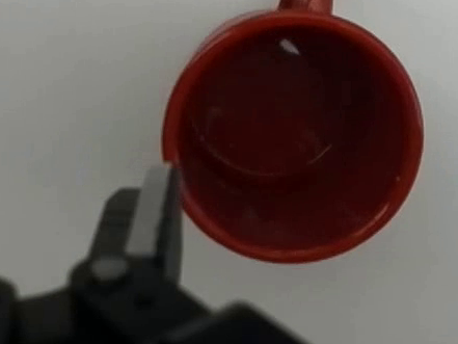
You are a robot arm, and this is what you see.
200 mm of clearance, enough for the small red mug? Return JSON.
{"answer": true}
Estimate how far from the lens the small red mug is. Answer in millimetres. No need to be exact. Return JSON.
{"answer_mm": 345}
